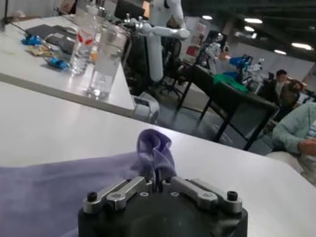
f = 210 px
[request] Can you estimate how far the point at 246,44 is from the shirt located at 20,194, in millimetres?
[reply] I get 8350 mm.
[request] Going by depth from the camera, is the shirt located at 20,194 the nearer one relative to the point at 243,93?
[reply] yes
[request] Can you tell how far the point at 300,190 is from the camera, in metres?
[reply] Roughly 0.64 m from the viewpoint.
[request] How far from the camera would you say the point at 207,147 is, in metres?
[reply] Roughly 0.62 m.
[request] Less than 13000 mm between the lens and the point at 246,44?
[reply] yes
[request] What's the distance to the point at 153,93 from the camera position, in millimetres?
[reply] Roughly 3797 mm from the viewpoint.
